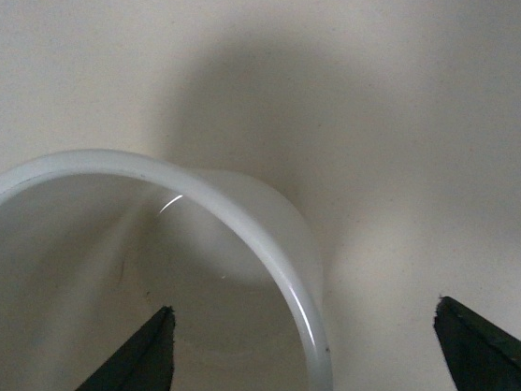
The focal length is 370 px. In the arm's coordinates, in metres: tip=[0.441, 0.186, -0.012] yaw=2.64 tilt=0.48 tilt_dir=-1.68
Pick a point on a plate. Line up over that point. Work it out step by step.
Plate: pixel (230, 268)
Where the gripper would land: (304, 267)
Error right in the image ≈ -0.031 m
Error up in the image ≈ -0.001 m
Image right, in the arm's axes = (cos(yaw), sin(yaw)) = (cos(2.64), sin(2.64)) = (-0.877, 0.481)
Image up, in the arm's axes = (-sin(yaw), cos(yaw)) = (-0.481, -0.877)
Move = error right * image right + error up * image up = -0.031 * (-0.877, 0.481) + (-0.001) * (-0.481, -0.877) = (0.028, -0.014) m
Target = tip + move = (0.441, 0.186) + (0.028, -0.014) = (0.469, 0.172) m
Distance to move = sqrt(0.028^2 + (-0.014)^2) = 0.031 m
Lined up to begin with (within 0.02 m)? 0.031 >= 0.02, so no
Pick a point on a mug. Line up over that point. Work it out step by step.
Mug: pixel (267, 231)
Where the gripper would land: (304, 267)
Error right in the image ≈ -0.002 m
Error up in the image ≈ 0.023 m
Image right, in the arm's axes = (cos(yaw), sin(yaw)) = (cos(2.64), sin(2.64)) = (-0.877, 0.481)
Image up, in the arm's axes = (-sin(yaw), cos(yaw)) = (-0.481, -0.877)
Move = error right * image right + error up * image up = -0.002 * (-0.877, 0.481) + 0.023 * (-0.481, -0.877) = (-0.009, -0.021) m
Target = tip + move = (0.441, 0.186) + (-0.009, -0.021) = (0.432, 0.165) m
Distance to move = sqrt((-0.009)^2 + (-0.021)^2) = 0.023 m
Lined up to begin with (within 0.02 m)? 0.023 >= 0.02, so no
